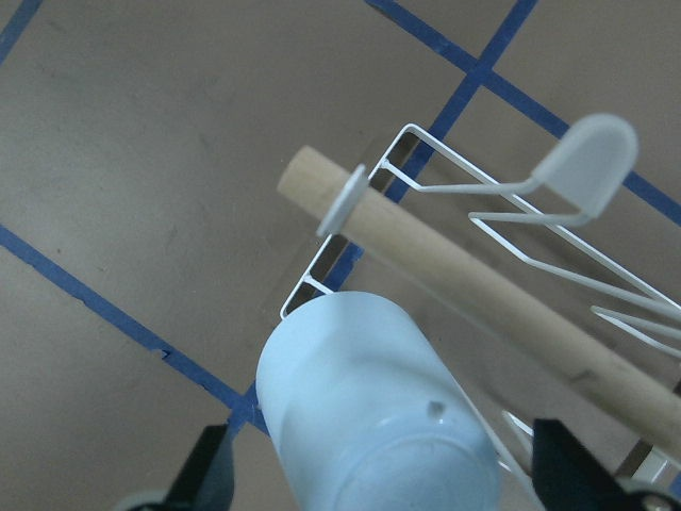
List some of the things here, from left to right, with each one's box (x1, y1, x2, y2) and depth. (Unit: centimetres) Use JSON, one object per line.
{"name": "wooden dowel", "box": [278, 147, 681, 460], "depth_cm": 11.4}
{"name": "white wire rack", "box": [280, 123, 681, 509], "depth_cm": 28.5}

